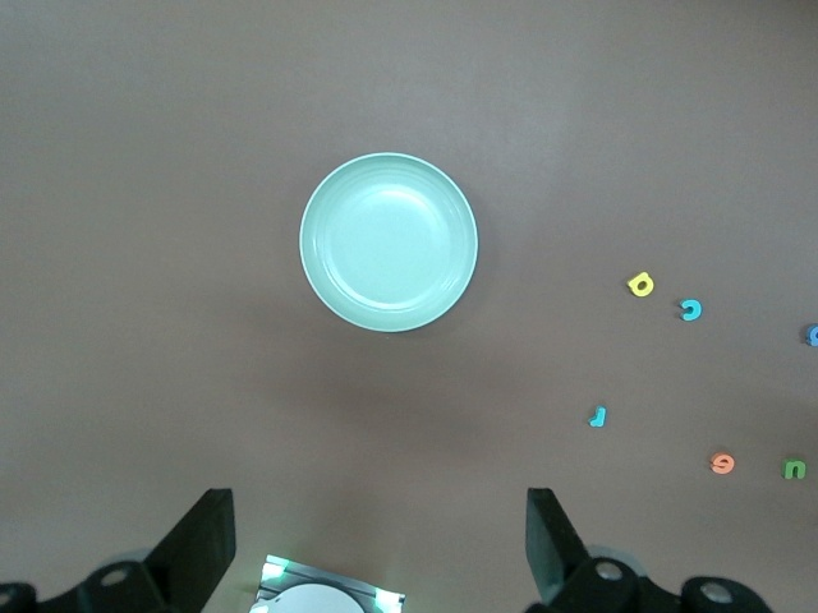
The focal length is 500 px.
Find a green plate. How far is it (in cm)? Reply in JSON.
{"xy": [387, 224], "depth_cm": 56.3}
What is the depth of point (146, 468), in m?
0.648
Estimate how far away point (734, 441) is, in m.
0.608
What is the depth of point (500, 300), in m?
0.584
